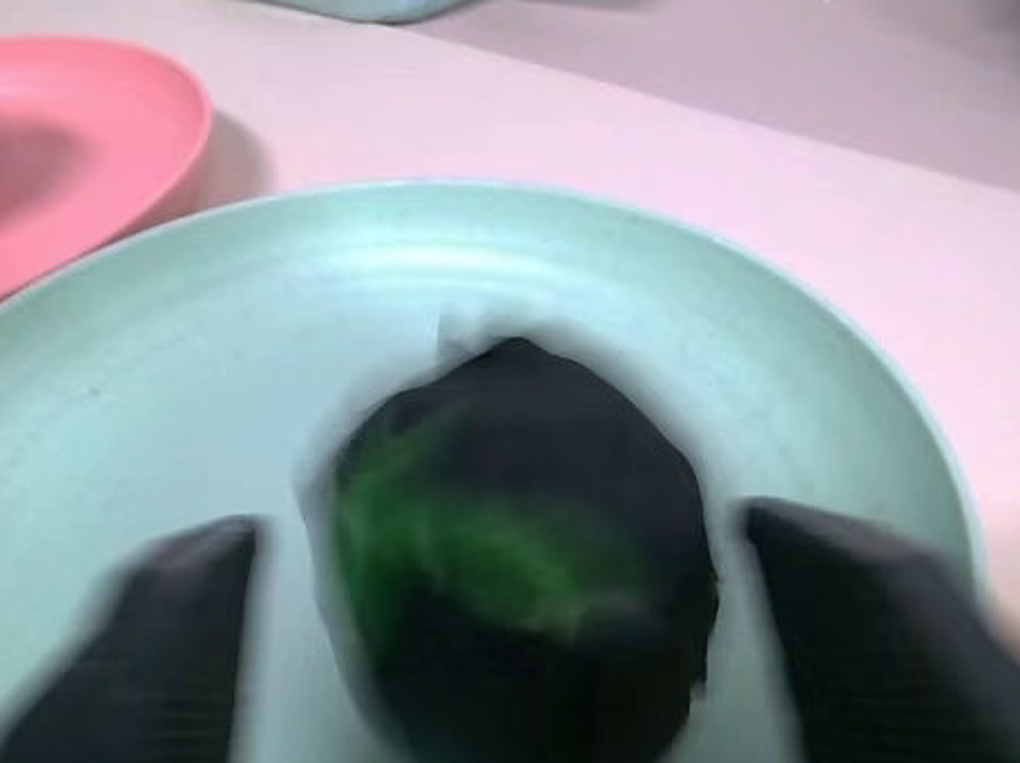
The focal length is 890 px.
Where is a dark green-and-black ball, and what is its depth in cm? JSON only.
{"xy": [514, 583], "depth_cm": 8.1}
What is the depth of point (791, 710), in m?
0.089
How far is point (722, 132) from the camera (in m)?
0.286
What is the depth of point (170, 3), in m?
0.423
